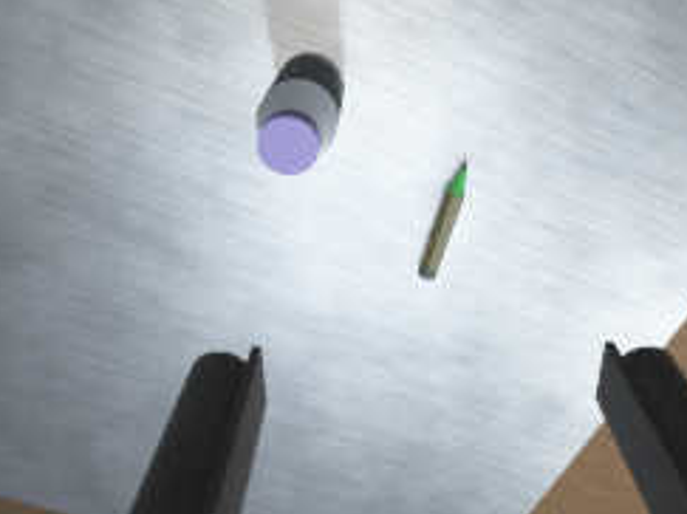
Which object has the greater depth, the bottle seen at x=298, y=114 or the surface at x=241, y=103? The more distant is the surface at x=241, y=103.
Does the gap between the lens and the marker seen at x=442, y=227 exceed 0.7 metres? nope
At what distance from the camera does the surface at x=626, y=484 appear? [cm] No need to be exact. Roughly 173 centimetres.
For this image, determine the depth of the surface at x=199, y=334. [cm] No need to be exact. The surface at x=199, y=334 sits about 49 centimetres away.
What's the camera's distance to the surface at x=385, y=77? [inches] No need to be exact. That's 15 inches.
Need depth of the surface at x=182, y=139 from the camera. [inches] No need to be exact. 16 inches or so.
